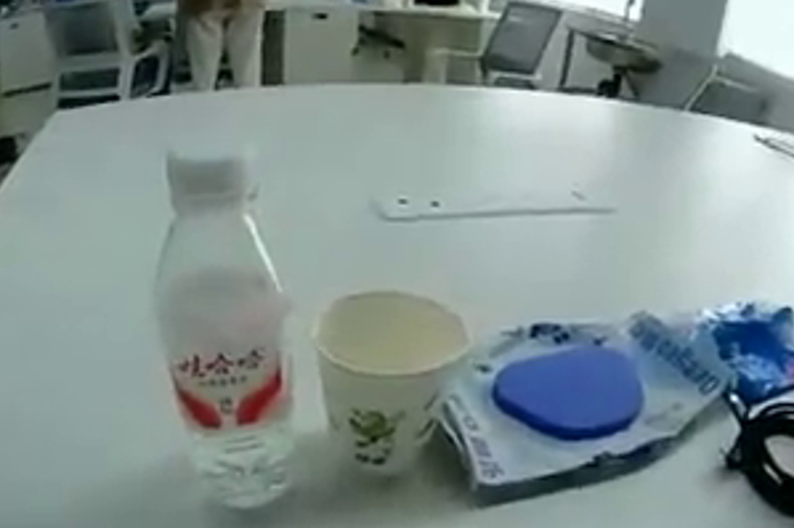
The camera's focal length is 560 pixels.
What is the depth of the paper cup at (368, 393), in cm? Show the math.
Real size ≈ 8.3 cm
Edge pixels: (347, 449), (408, 296)
Size in pixels = √((408 - 347)² + (449 - 296)²) = 165 px
Distance = focal length · real size / size in pixels = 560 · 8.3 / 165 = 28.2 cm
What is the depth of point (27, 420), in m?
0.28
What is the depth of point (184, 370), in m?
0.20
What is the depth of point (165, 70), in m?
2.37
